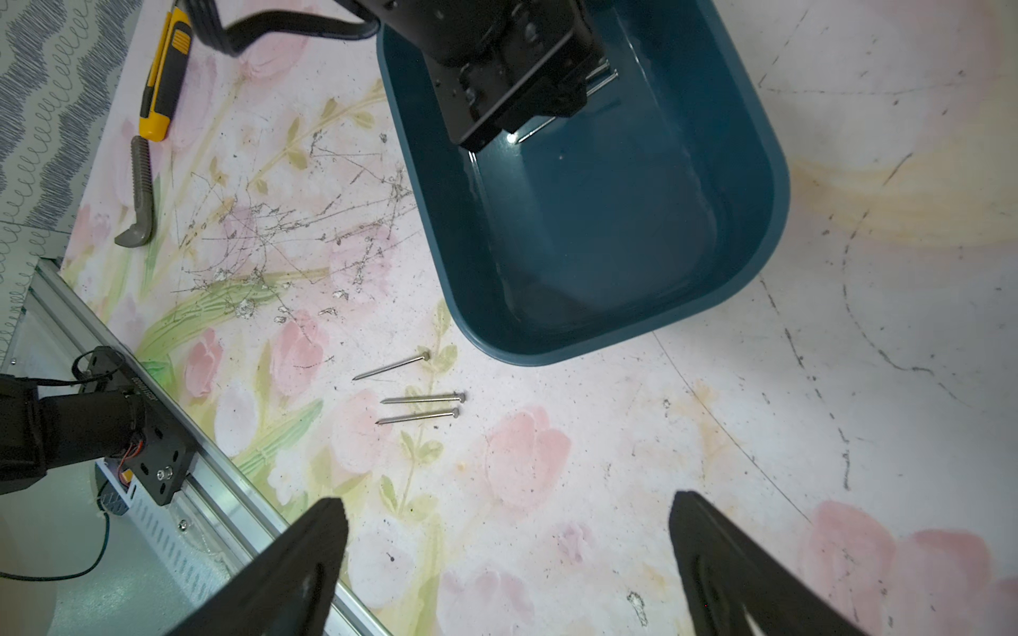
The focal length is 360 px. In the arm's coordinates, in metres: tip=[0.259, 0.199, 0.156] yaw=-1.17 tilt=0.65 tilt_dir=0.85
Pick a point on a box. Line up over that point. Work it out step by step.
Box: at (605, 231)
Spot straight below the gripper: (577, 420)
Offset right in the picture ~ 0.021 m
Offset up in the picture ~ 0.114 m
Picture right, in the arm's axes = (cos(yaw), sin(yaw)) = (cos(-1.17), sin(-1.17)) = (0.390, -0.921)
Picture up, in the arm's axes = (-sin(yaw), cos(yaw)) = (0.921, 0.390)
Move = offset right * picture right + offset up * picture up = 0.021 * (0.390, -0.921) + 0.114 * (0.921, 0.390) = (0.113, 0.025) m
Goal = tip + move = (0.259, 0.199) + (0.113, 0.025) = (0.372, 0.224) m
Length of the move = sqrt(0.113**2 + 0.025**2) = 0.116 m
Lined up already (within 0.02 m)? 0.116 >= 0.02, so no
